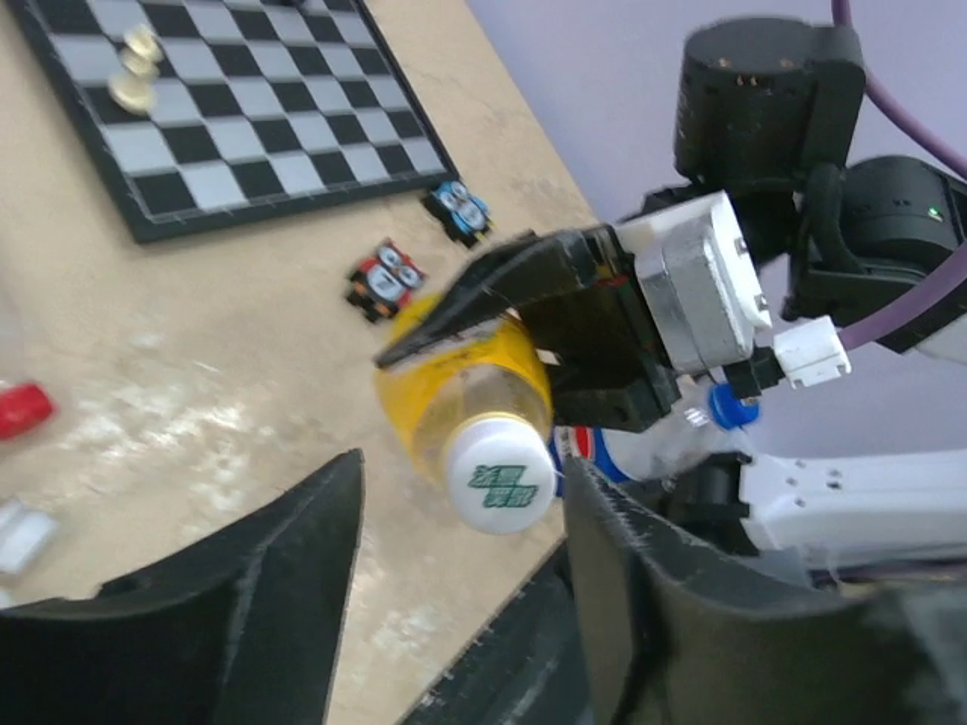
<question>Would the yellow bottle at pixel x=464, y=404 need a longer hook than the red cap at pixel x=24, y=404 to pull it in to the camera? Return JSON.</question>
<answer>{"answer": "no"}</answer>
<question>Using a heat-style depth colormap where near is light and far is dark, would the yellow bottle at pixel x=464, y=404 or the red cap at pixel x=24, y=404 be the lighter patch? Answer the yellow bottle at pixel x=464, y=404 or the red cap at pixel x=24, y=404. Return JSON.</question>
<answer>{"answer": "the yellow bottle"}</answer>
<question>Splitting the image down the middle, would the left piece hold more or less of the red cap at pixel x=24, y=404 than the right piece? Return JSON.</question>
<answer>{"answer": "more"}</answer>
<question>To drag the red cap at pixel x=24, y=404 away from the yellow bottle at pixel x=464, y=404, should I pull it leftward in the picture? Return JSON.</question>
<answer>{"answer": "yes"}</answer>
